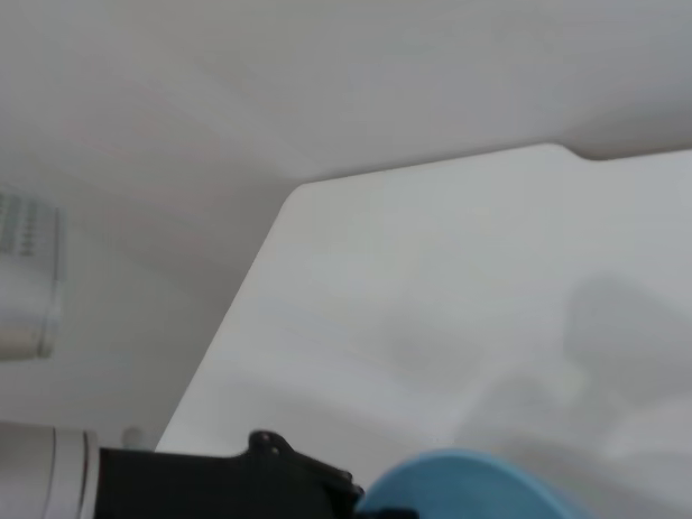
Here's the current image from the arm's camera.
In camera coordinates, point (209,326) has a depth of 128.3 cm.
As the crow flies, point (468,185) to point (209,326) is 82.5 cm.
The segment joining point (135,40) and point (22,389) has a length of 67.1 cm.
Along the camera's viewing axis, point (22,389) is 106.3 cm out.
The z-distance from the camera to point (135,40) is 61.8 cm.
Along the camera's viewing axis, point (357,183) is 71.2 cm out.
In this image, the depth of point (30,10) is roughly 63.6 cm.
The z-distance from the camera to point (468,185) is 56.5 cm.
